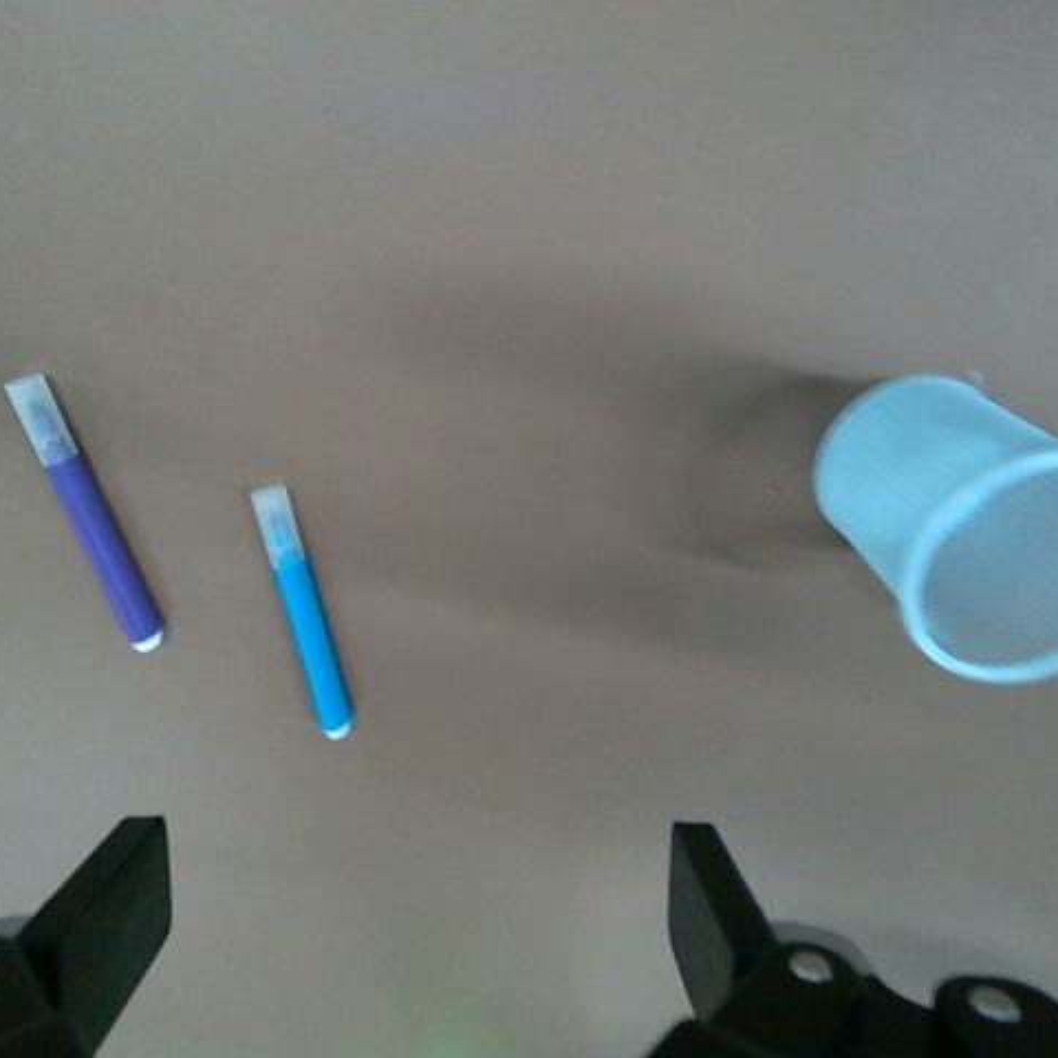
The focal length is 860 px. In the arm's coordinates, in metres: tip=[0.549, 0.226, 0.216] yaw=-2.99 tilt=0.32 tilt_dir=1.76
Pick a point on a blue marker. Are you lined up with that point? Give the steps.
Blue marker: pixel (67, 468)
Where the gripper would land: (448, 450)
Error right in the picture ≈ -0.161 m
Error up in the picture ≈ -0.002 m
Picture right, in the arm's axes = (cos(yaw), sin(yaw)) = (cos(-2.99), sin(-2.99)) = (-0.989, -0.151)
Picture up, in the arm's axes = (-sin(yaw), cos(yaw)) = (0.151, -0.989)
Move = error right × picture right + error up × picture up = -0.161 × (-0.989, -0.151) + (-0.002) × (0.151, -0.989) = (0.159, 0.026) m
New position = tip + move = (0.549, 0.226) + (0.159, 0.026) = (0.708, 0.252) m
Distance to move = √(0.159² + 0.026²) = 0.161 m
Lined up (within 0.02 m)? 0.161 ≥ 0.02, so no
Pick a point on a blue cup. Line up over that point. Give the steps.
Blue cup: pixel (1012, 571)
Where the gripper would land: (448, 450)
Error right in the picture ≈ 0.230 m
Error up in the picture ≈ -0.039 m
Picture right, in the arm's axes = (cos(yaw), sin(yaw)) = (cos(-2.99), sin(-2.99)) = (-0.989, -0.151)
Picture up, in the arm's axes = (-sin(yaw), cos(yaw)) = (0.151, -0.989)
Move = error right × picture right + error up × picture up = 0.230 × (-0.989, -0.151) + (-0.039) × (0.151, -0.989) = (-0.233, 0.004) m
New position = tip + move = (0.549, 0.226) + (-0.233, 0.004) = (0.316, 0.230) m
Distance to move = √((-0.233)² + 0.004²) = 0.233 m
Lined up to begin with (within 0.02 m)? 0.233 ≥ 0.02, so no
